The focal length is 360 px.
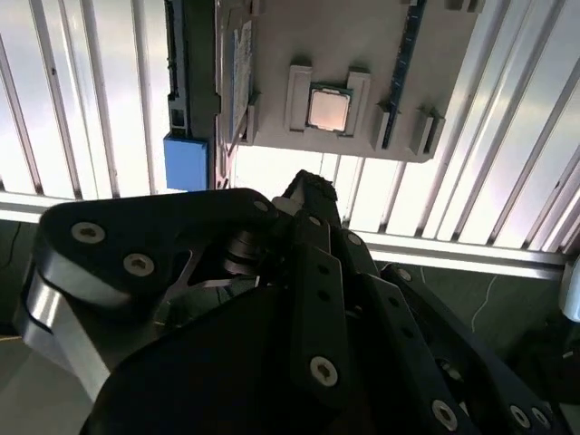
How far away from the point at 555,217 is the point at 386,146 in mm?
217

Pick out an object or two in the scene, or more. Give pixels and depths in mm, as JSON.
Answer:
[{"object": "holder", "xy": [354, 36], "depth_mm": 277}, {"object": "disk", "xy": [192, 63], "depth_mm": 154}]

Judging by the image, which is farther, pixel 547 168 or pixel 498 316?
pixel 498 316

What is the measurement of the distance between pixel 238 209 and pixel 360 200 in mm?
275

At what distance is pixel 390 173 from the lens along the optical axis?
34.8 centimetres

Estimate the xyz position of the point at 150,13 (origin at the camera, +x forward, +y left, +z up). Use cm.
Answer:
(28.1, 10.8, 16.0)

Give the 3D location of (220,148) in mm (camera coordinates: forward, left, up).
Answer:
(181, 34, 34)

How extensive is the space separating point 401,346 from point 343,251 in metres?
0.05

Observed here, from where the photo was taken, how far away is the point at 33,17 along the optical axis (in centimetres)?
28.5

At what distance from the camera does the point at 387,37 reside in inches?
10.90

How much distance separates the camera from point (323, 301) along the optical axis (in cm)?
8.2

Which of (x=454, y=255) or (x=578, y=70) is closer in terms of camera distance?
(x=578, y=70)

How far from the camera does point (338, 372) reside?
6.6 centimetres

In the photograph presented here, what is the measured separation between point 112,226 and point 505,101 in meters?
0.34

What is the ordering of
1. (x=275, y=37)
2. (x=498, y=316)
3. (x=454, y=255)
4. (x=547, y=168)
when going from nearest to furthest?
(x=275, y=37)
(x=547, y=168)
(x=454, y=255)
(x=498, y=316)

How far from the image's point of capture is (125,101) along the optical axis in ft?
1.04

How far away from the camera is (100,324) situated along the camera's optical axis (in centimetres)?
6.8

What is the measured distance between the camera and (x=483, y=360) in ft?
0.30
